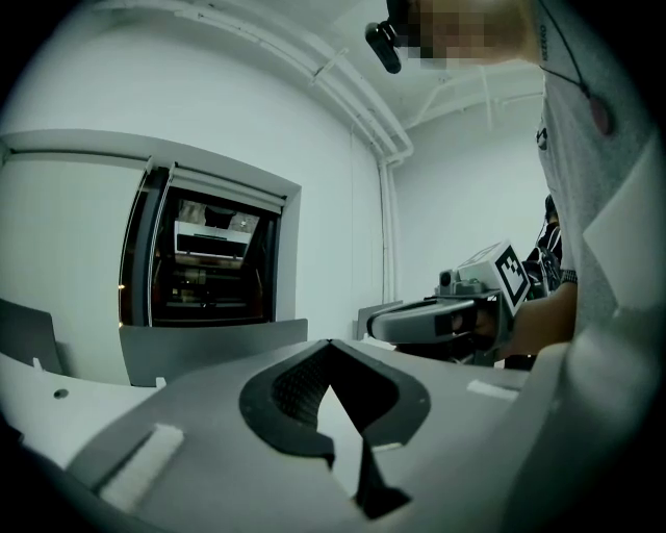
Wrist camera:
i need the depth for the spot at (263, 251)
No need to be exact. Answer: Around 1.1 m.
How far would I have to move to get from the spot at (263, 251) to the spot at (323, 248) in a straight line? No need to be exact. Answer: Around 0.4 m.
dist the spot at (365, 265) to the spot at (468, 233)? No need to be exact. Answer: Around 1.1 m.
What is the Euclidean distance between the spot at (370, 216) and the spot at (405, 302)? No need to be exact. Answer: Around 1.0 m.
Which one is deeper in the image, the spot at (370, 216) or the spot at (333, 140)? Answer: The spot at (370, 216).
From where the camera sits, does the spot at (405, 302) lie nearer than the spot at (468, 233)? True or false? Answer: False.
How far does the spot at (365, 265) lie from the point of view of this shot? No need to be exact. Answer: Around 1.4 m.
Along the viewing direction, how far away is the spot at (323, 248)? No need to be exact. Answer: Around 1.0 m.
